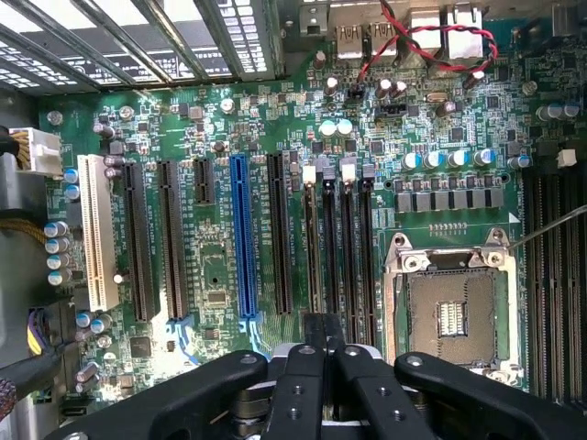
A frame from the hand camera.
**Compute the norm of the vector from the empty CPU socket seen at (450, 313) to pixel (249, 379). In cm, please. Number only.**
15.0

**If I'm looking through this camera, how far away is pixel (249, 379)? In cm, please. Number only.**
10.0

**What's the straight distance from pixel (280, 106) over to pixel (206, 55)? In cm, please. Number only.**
5.2

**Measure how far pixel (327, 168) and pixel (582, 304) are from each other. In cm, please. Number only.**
16.8

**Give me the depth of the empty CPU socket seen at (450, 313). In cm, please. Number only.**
20.8

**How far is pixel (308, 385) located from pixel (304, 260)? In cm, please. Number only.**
12.1

